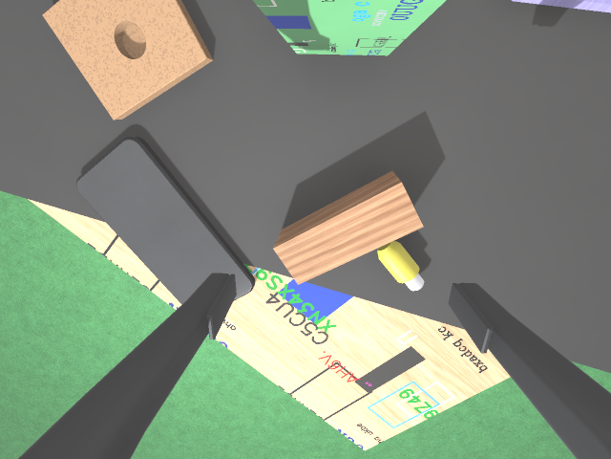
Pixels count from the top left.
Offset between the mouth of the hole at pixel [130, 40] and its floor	0.3 in
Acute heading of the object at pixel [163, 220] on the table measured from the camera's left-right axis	57 deg
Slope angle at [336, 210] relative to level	89 deg
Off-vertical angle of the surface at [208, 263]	90 deg
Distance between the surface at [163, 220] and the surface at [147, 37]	4.7 in
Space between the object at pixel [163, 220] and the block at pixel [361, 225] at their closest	1.7 in
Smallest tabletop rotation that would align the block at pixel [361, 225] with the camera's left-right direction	31 deg
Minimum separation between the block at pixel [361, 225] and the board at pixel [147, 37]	4.7 in
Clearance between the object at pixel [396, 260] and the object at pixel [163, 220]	4.0 in
